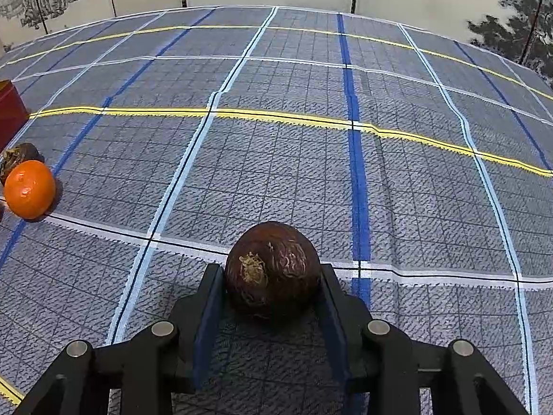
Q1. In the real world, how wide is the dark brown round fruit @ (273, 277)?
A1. approx. 35 millimeters

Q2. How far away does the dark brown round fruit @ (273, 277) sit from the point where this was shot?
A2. approx. 99 millimeters

